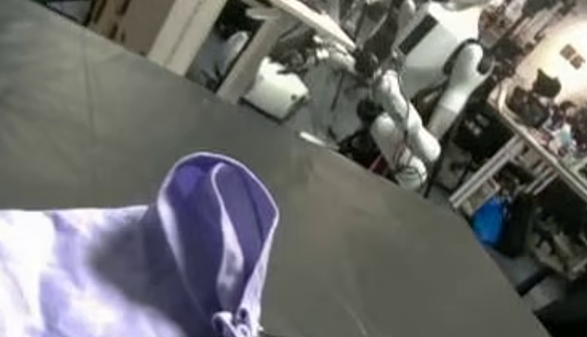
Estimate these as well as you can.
### Is pixel (515, 21) nearer than 130 centimetres to the camera or not?
A. Yes
B. No
B

### Where along the depth axis is pixel (347, 275), counting from the camera?
A. 50.7 centimetres
B. 31.4 centimetres
C. 12.1 centimetres
D. 19.5 centimetres
A

### Could you estimate how far pixel (214, 50) is from the camera?
A. 339.3 centimetres
B. 612.3 centimetres
A

### Looking at this photo, what's the depth of pixel (113, 79)?
A. 23.2 centimetres
B. 106.8 centimetres
C. 49.8 centimetres
C

### Taking 43 centimetres as the threshold, is pixel (427, 315) beyond it from the camera?
A. No
B. Yes
B

